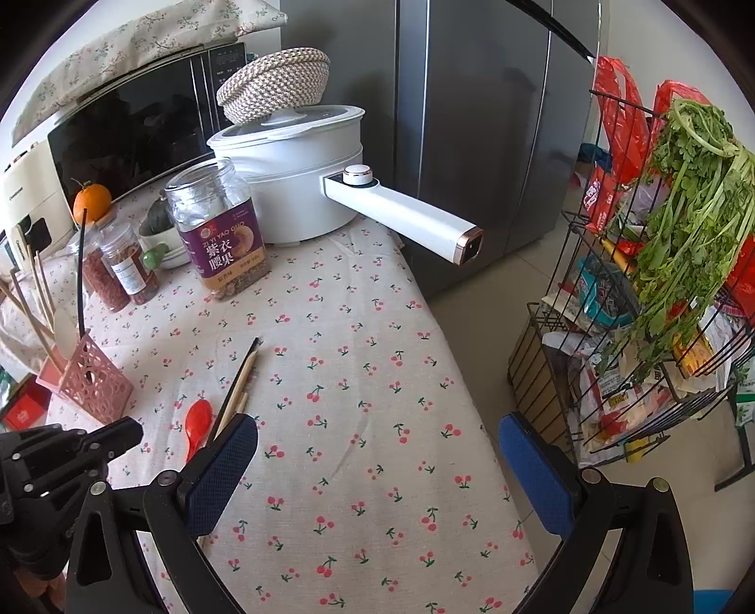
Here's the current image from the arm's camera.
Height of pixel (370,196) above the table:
10.3 cm
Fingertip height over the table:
11.1 cm
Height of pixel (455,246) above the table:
9.2 cm
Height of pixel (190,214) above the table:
12.8 cm
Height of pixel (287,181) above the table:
11.3 cm
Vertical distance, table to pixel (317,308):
0.0 cm
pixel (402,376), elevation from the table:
0.0 cm
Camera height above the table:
23.3 cm
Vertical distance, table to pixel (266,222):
5.7 cm
